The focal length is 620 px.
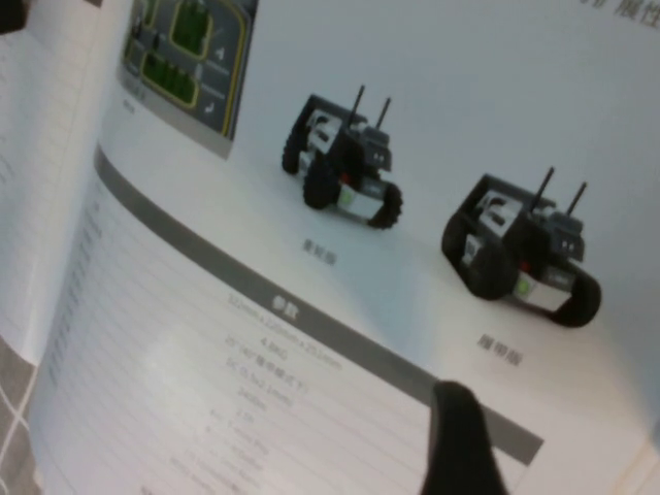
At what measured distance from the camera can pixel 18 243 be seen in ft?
0.855

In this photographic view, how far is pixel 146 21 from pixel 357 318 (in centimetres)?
10.4

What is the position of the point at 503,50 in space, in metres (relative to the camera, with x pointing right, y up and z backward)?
(0.035, 0.042, -0.126)

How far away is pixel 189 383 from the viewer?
6.99 inches

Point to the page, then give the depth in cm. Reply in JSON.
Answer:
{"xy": [340, 258], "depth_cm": 14.9}

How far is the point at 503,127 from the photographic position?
0.420ft

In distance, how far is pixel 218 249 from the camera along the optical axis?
16.7cm

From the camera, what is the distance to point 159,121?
177 mm

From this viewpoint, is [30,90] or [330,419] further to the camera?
[30,90]

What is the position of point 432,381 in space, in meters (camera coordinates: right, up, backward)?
(0.024, -0.028, -0.143)

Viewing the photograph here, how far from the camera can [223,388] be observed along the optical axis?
0.171m

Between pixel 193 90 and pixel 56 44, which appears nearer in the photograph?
pixel 193 90

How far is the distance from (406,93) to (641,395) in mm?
78

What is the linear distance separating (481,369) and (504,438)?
1.6 cm

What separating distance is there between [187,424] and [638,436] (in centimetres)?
11.6

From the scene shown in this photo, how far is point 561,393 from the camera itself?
132mm

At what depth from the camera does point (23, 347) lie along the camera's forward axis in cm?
27.0

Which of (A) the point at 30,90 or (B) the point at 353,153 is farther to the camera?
(A) the point at 30,90
